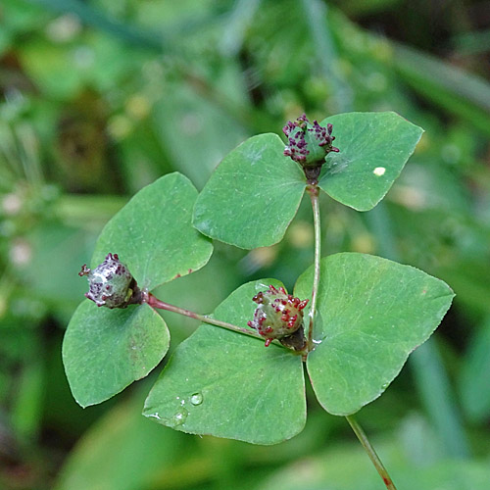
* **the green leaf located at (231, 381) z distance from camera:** 7.4 cm
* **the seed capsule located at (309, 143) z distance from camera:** 7.6 cm
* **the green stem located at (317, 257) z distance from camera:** 7.5 cm
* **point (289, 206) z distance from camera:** 7.8 cm
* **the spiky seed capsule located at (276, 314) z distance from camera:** 7.1 cm
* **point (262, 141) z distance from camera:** 8.1 cm
